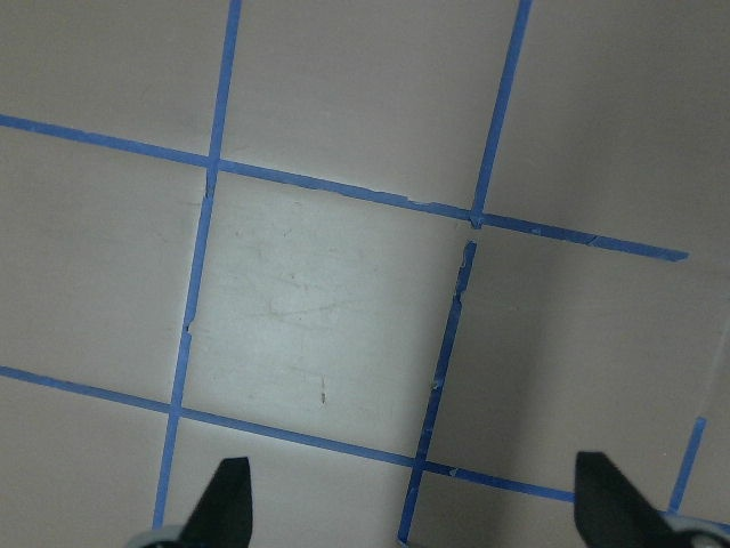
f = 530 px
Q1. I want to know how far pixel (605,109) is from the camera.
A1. Depth: 0.448 m.

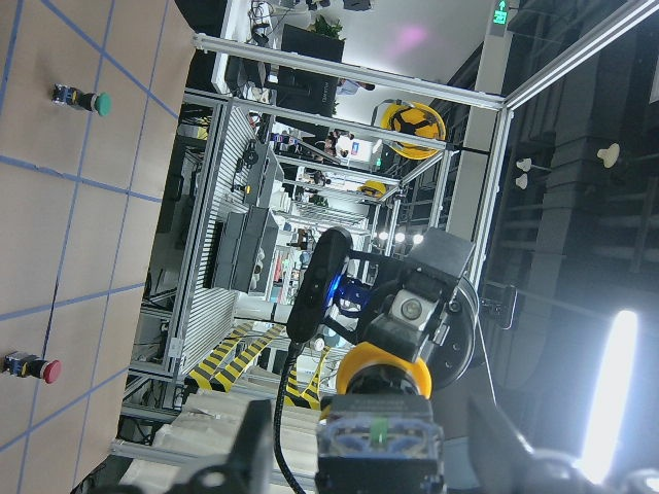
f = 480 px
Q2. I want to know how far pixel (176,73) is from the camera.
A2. Depth: 1.277 m.

